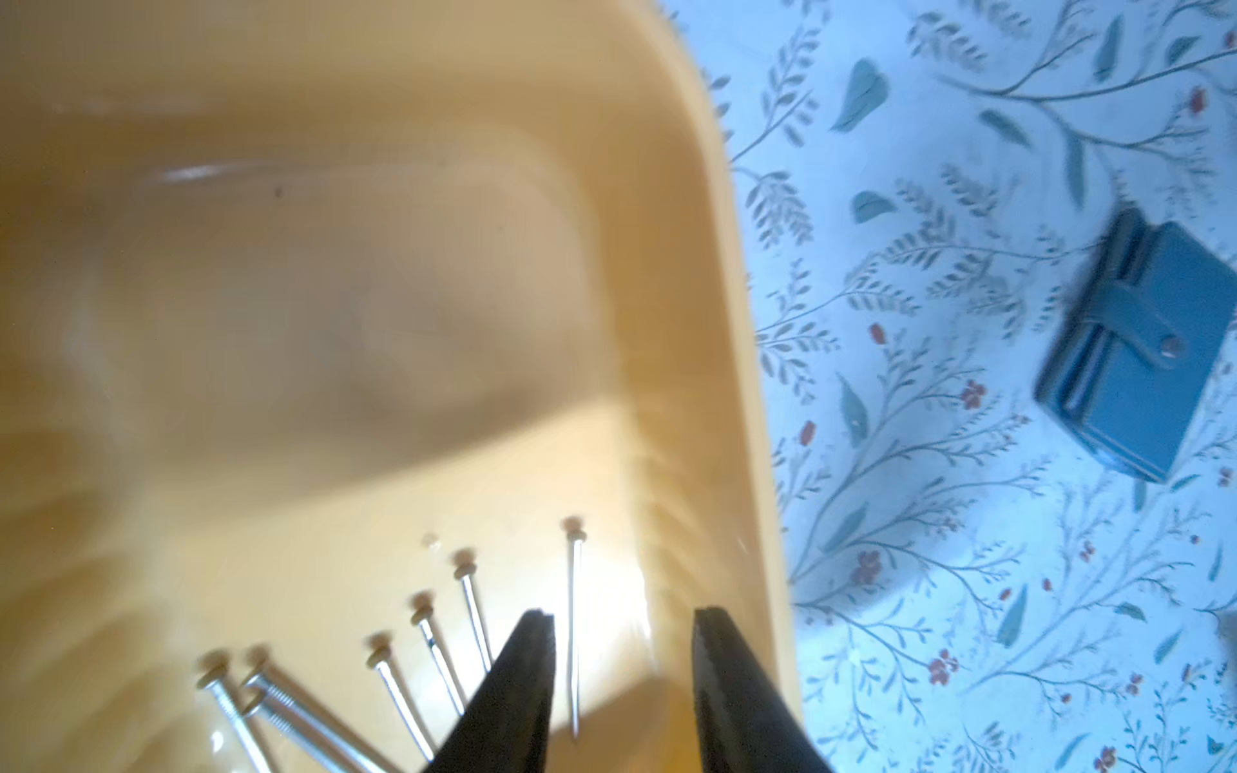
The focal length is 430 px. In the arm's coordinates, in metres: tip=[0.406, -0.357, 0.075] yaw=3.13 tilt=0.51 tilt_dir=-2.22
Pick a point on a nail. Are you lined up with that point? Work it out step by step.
Nail: pixel (380, 661)
Where the gripper would land: (567, 535)
Error right in the image: about -0.059 m
Error up in the image: about -0.031 m
Image right, in the arm's axes = (cos(yaw), sin(yaw)) = (cos(3.13), sin(3.13)) = (-1.000, 0.012)
Image up, in the arm's axes = (-sin(yaw), cos(yaw)) = (-0.012, -1.000)
Move = error right * image right + error up * image up = -0.059 * (-1.000, 0.012) + (-0.031) * (-0.012, -1.000) = (0.059, 0.030) m
Target = tip + move = (0.406, -0.357) + (0.059, 0.030) = (0.465, -0.327) m
Distance to move = sqrt(0.059^2 + 0.030^2) = 0.066 m
Lined up (within 0.02 m)? 0.066 >= 0.02, so no
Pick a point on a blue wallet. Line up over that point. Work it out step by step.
Blue wallet: pixel (1127, 372)
Where the gripper would land: (567, 535)
Error right in the image: about 0.265 m
Error up in the image: about 0.049 m
Image right, in the arm's axes = (cos(yaw), sin(yaw)) = (cos(3.13), sin(3.13)) = (-1.000, 0.012)
Image up, in the arm's axes = (-sin(yaw), cos(yaw)) = (-0.012, -1.000)
Move = error right * image right + error up * image up = 0.265 * (-1.000, 0.012) + 0.049 * (-0.012, -1.000) = (-0.266, -0.046) m
Target = tip + move = (0.406, -0.357) + (-0.266, -0.046) = (0.140, -0.403) m
Distance to move = sqrt((-0.266)^2 + (-0.046)^2) = 0.270 m
Lined up before the move (within 0.02 m)? 0.270 >= 0.02, so no
